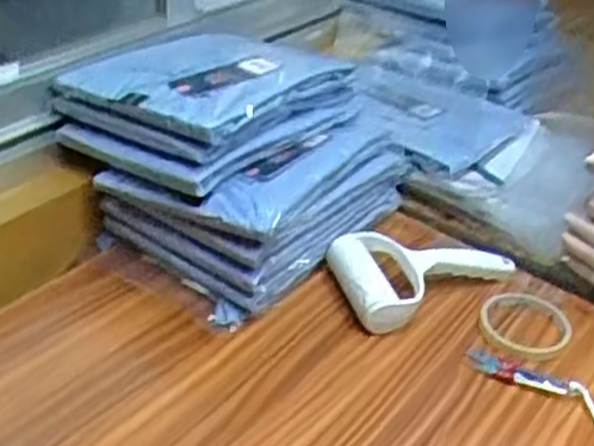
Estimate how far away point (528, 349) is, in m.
0.807
